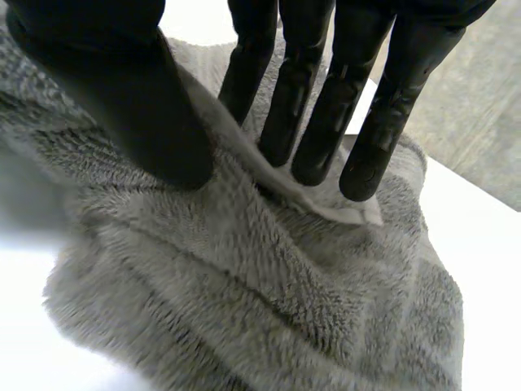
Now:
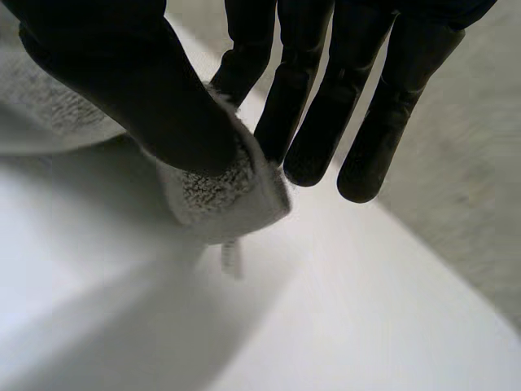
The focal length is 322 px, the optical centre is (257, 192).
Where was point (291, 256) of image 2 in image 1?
out of view
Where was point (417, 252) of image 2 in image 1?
out of view
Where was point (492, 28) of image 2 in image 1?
out of view
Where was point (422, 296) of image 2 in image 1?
out of view
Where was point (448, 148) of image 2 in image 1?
out of view
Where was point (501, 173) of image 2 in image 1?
out of view
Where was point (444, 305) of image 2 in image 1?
out of view
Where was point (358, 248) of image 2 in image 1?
out of view
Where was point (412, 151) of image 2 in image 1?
out of view
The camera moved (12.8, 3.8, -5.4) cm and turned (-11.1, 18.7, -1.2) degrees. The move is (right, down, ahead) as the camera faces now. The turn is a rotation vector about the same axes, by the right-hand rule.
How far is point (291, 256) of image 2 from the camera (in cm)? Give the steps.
Match in image 1: out of view, so can't triangulate
Depth by eye ≈ 33.6 cm
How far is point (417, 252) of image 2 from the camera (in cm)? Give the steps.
Match in image 1: out of view, so can't triangulate
Depth by eye ≈ 56.2 cm
